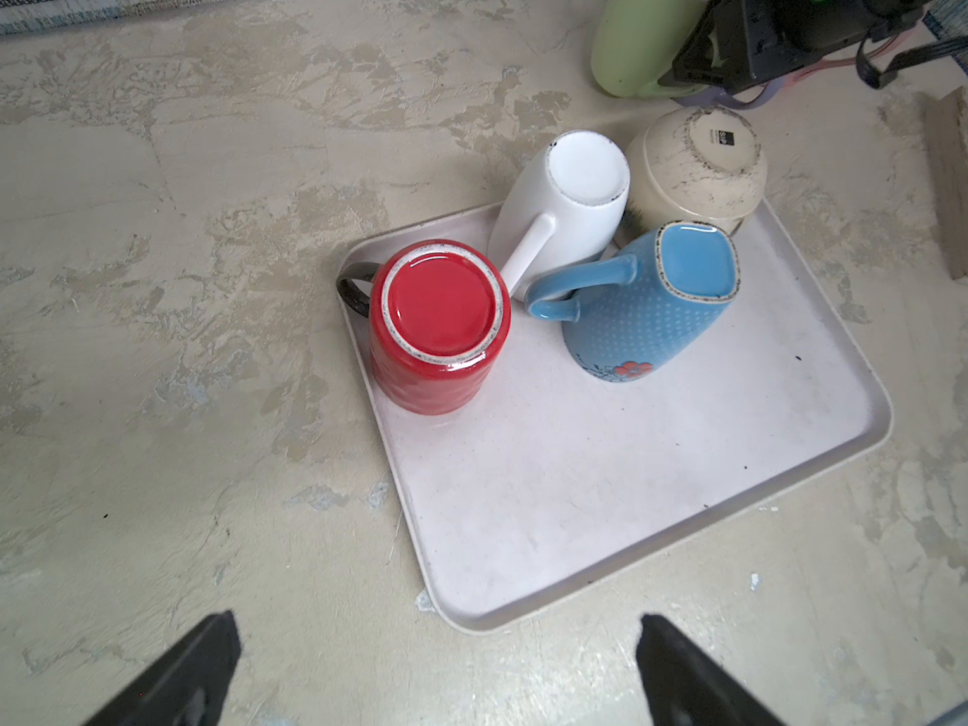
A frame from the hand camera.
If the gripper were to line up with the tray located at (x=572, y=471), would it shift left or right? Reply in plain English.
The side of the gripper that the tray located at (x=572, y=471) is on is the right.

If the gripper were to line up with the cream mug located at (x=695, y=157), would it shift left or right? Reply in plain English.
The side of the gripper that the cream mug located at (x=695, y=157) is on is the right.

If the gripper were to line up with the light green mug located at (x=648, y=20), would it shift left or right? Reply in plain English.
The side of the gripper that the light green mug located at (x=648, y=20) is on is the right.

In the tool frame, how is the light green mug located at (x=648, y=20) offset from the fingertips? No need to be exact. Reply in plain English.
In the tool frame, the offset from the fingertips to the light green mug located at (x=648, y=20) is 17 cm to the right, 16 cm up and 36 cm forward.

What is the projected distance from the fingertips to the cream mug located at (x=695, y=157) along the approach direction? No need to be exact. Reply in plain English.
The approach-axis offset between the TCP and the cream mug located at (x=695, y=157) is 24 cm.

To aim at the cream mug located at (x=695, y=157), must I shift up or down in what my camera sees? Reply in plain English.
From the wrist cam's viewpoint, getting the tool on the cream mug located at (x=695, y=157) means going up.

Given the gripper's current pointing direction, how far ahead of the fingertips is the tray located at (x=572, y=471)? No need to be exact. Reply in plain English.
Along the tool axis, the tray located at (x=572, y=471) sits beyond the tool tip by 17 cm.

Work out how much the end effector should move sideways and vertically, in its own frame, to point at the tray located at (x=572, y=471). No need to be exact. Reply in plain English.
The alignment correction needed for the tray located at (x=572, y=471) in the gripper's frame is 9 cm to the right and 11 cm down.

